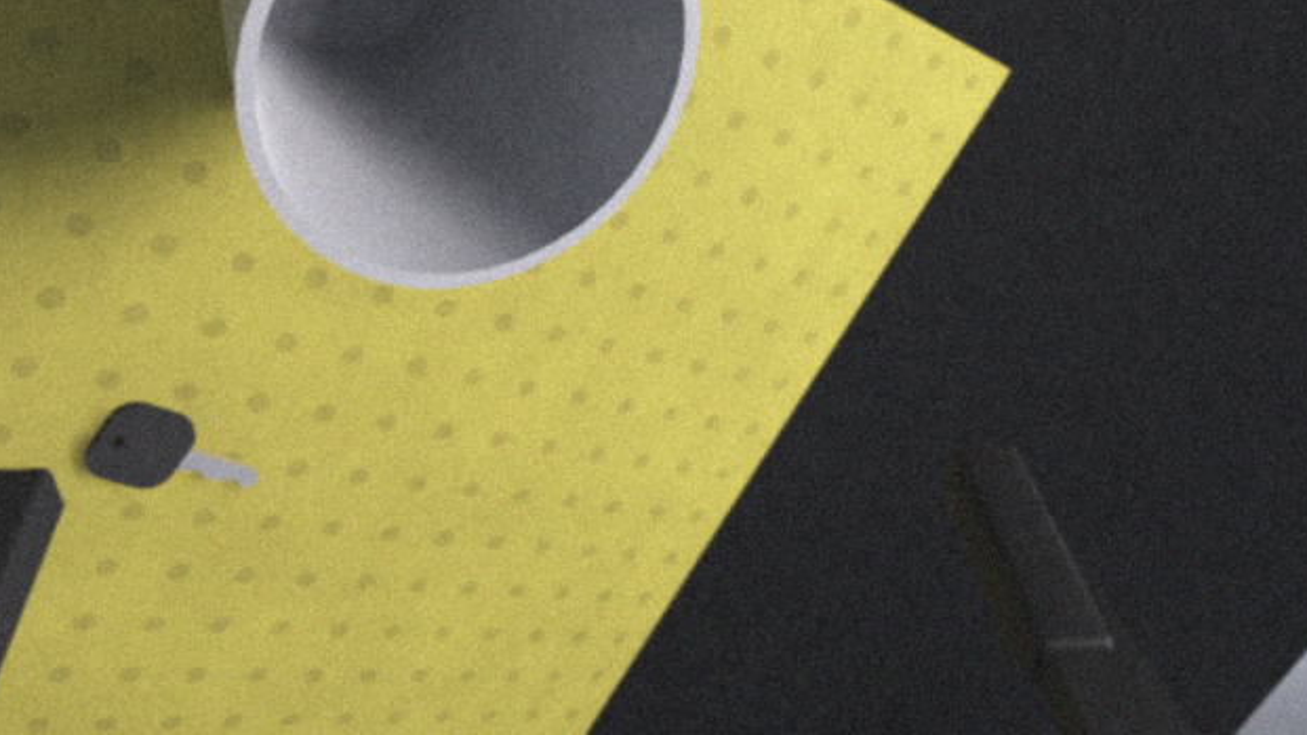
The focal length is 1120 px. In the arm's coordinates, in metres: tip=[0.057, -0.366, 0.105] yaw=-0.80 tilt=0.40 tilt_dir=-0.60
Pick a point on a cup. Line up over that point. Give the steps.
Cup: at (447, 34)
Going straight down, the gripper lands at: (280, 96)
Gap right in the picture ≈ 0.045 m
Gap up in the picture ≈ -0.003 m
Picture right, in the arm's axes = (cos(yaw), sin(yaw)) = (cos(-0.80), sin(-0.80)) = (0.697, -0.717)
Picture up, in the arm's axes = (-sin(yaw), cos(yaw)) = (0.717, 0.697)
Move = gap right × picture right + gap up × picture up = 0.045 × (0.697, -0.717) + (-0.003) × (0.717, 0.697) = (0.029, -0.034) m
Goal = tip + move = (0.057, -0.366) + (0.029, -0.034) = (0.086, -0.400) m
Distance to move = √(0.029² + (-0.034)²) = 0.045 m
Already lined up (within 0.02 m)? 0.045 ≥ 0.02, so no
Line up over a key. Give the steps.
Key: at (154, 449)
Going straight down, the gripper lands at: (280, 96)
Gap right in the picture ≈ -0.038 m
Gap up in the picture ≈ -0.112 m
Picture right, in the arm's axes = (cos(yaw), sin(yaw)) = (cos(-0.80), sin(-0.80)) = (0.697, -0.717)
Picture up, in the arm's axes = (-sin(yaw), cos(yaw)) = (0.717, 0.697)
Move = gap right × picture right + gap up × picture up = -0.038 × (0.697, -0.717) + (-0.112) × (0.717, 0.697) = (-0.107, -0.051) m
Goal = tip + move = (0.057, -0.366) + (-0.107, -0.051) = (-0.050, -0.417) m
Distance to move = √((-0.107)² + (-0.051)²) = 0.119 m
Already lined up (within 0.02 m)? 0.119 ≥ 0.02, so no
